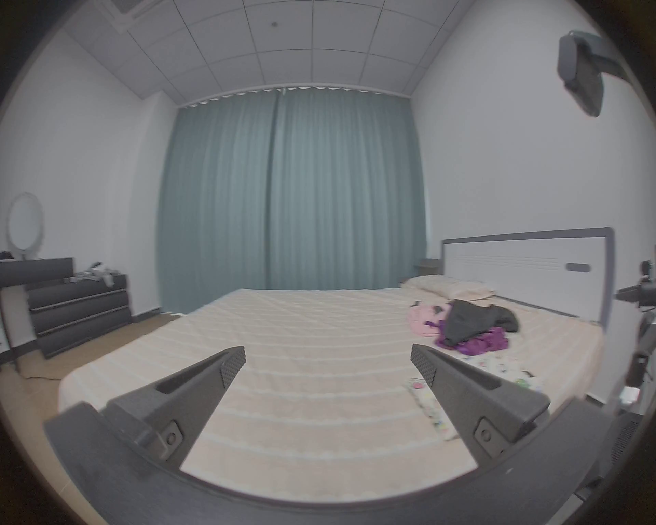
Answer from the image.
[request] How far does the surface at (251, 337) lie from the point of view of this shot, in m?
[reply] 0.63 m
[request] Can you tell how much farther the camera is from the surface at (418, 244) than from the surface at (473, 177), in m?
[reply] 0.80 m
[request] camera-to-surface at (412, 268) minus camera-to-surface at (417, 294), in m?
[reply] 0.71 m
